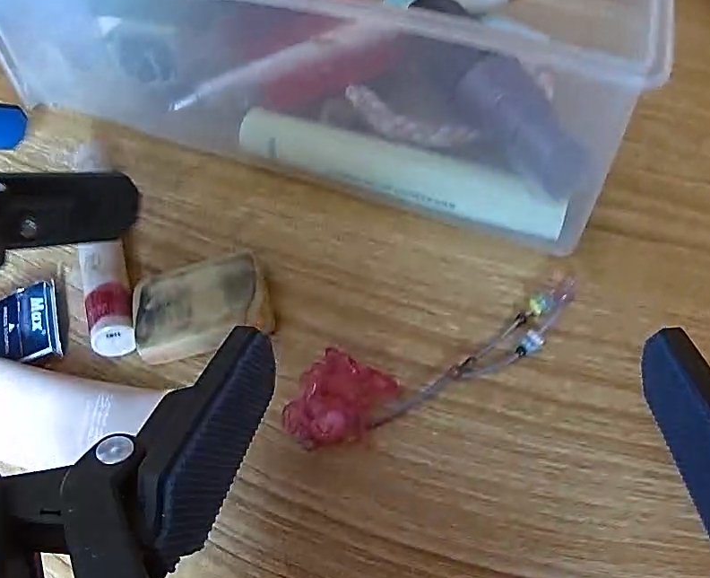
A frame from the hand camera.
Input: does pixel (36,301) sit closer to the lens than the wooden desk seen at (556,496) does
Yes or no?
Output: No.
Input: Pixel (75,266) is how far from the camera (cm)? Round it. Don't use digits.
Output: Eighteen centimetres.
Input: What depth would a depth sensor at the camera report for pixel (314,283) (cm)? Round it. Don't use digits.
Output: Sixteen centimetres.
